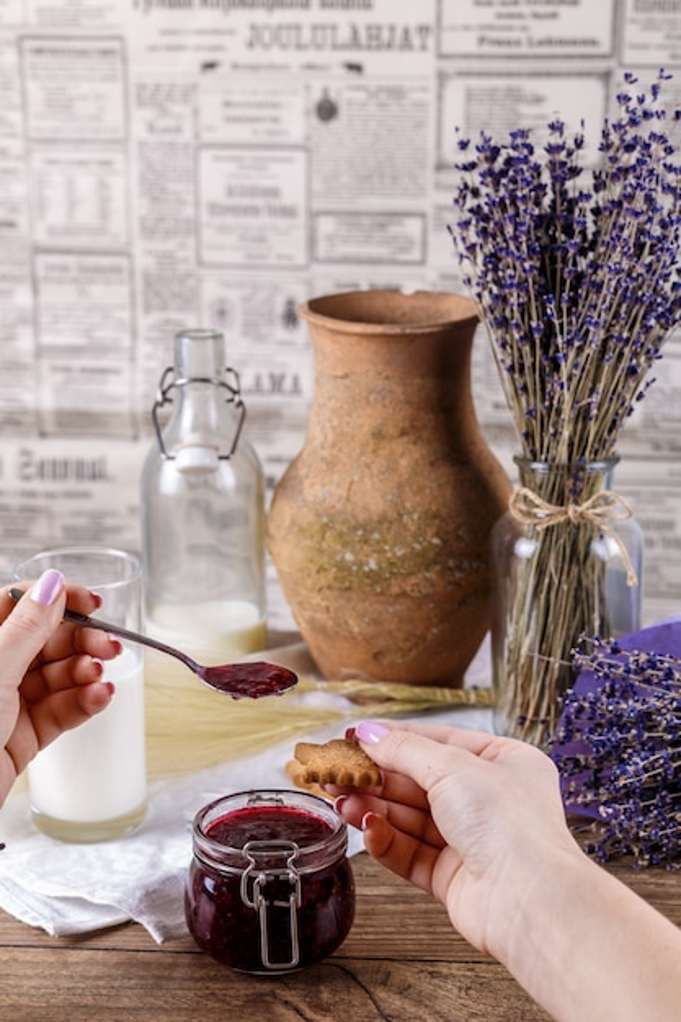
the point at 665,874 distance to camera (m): 1.00
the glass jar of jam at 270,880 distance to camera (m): 0.91
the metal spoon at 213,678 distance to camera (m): 1.02
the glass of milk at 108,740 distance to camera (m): 1.03
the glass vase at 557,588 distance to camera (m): 1.09
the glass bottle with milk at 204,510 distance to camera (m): 1.22
